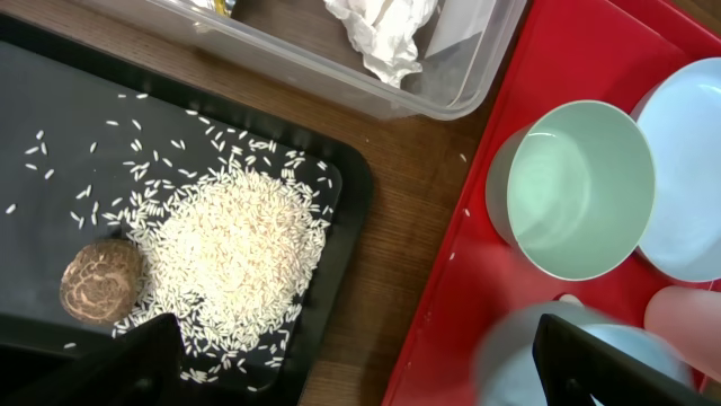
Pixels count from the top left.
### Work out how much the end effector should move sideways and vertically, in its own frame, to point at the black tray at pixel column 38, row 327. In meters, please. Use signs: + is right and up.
[-0.189, -0.087]

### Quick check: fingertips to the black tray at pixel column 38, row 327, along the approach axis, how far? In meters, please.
0.088

